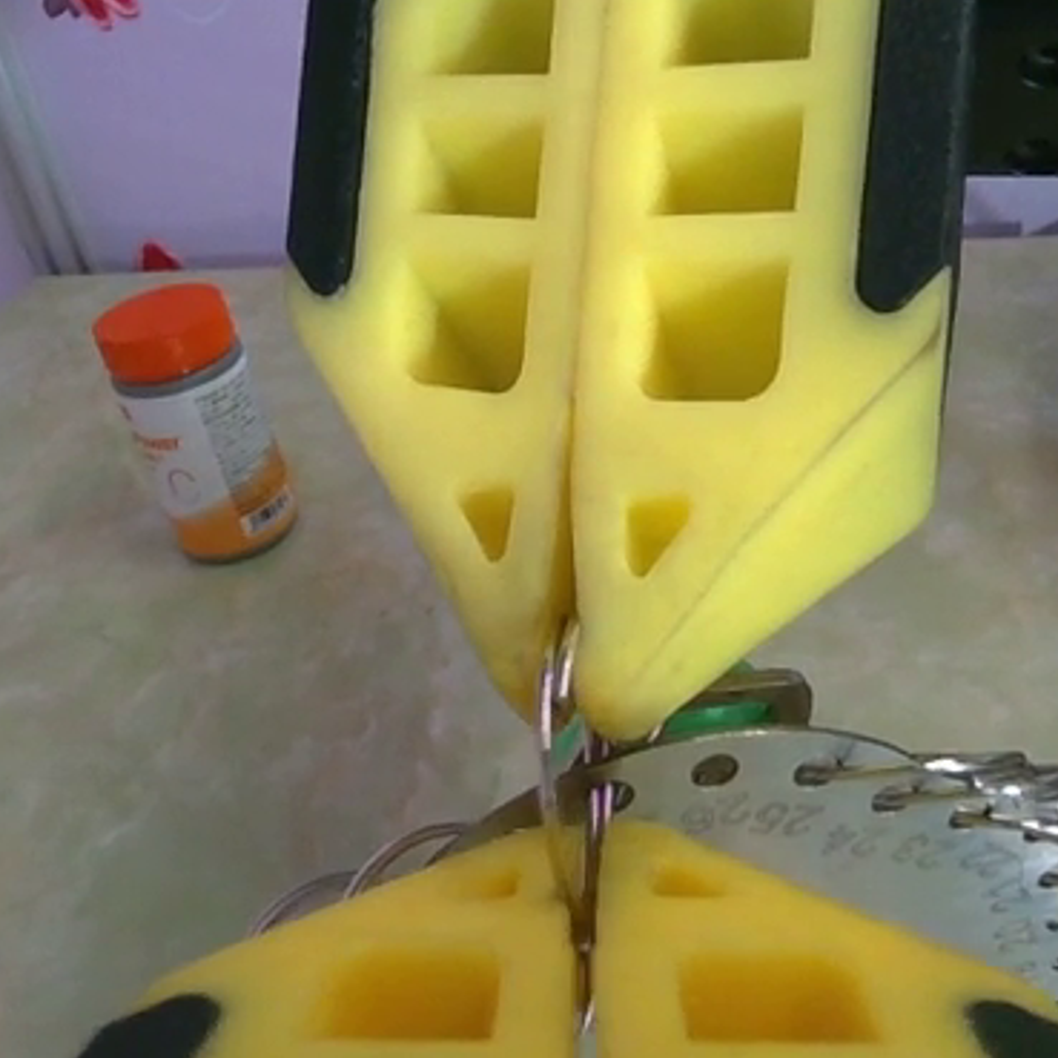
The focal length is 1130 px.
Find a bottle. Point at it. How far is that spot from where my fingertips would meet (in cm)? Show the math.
Where the fingertips would meet: pixel (586, 813), depth ≈ 9.5 cm
Bottle: pixel (167, 345), depth ≈ 42.8 cm
Forward = object depth - fingertip depth = 42.8 - 9.5 = 33.3 cm
Right of the fingertips ≈ -15.6 cm
Down from the fingertips ≈ -7.4 cm
Total distance = √(forward² + right² + down²) = √(33.3² + (-15.6)² + (-7.4)²) = 37.5 cm
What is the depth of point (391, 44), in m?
0.089
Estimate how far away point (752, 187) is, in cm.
8.5
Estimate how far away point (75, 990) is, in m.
0.316
